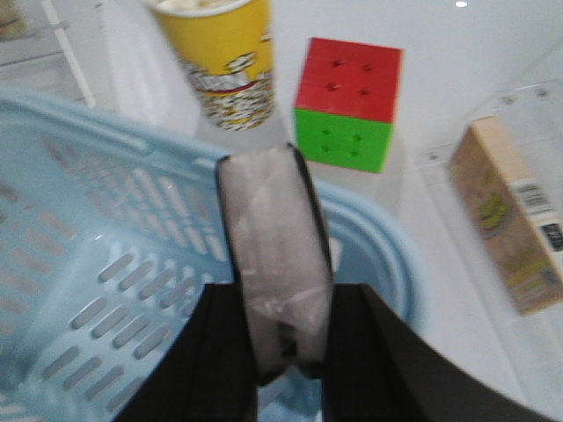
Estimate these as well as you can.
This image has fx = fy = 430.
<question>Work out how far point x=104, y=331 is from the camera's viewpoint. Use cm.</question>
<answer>38.5 cm</answer>
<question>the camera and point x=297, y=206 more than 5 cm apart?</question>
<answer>Yep</answer>
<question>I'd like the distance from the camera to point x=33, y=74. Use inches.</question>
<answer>20.9 in</answer>
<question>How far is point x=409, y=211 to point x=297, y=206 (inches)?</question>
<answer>14.0 in</answer>
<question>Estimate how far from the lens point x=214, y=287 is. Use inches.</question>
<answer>4.3 in</answer>
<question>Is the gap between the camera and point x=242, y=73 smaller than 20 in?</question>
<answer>Yep</answer>
